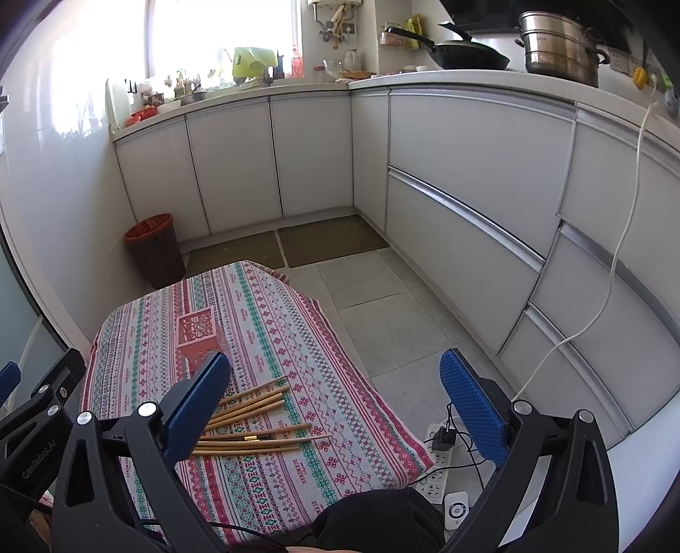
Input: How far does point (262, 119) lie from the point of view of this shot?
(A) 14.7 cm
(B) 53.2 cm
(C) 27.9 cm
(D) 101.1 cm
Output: D
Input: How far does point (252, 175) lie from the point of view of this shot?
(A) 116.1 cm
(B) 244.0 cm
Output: A
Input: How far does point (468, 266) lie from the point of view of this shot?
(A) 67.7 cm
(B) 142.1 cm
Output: A
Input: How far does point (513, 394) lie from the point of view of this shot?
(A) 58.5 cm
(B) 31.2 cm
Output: A
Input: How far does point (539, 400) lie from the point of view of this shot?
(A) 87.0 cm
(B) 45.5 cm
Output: B
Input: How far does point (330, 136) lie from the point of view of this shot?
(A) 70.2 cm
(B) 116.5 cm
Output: B
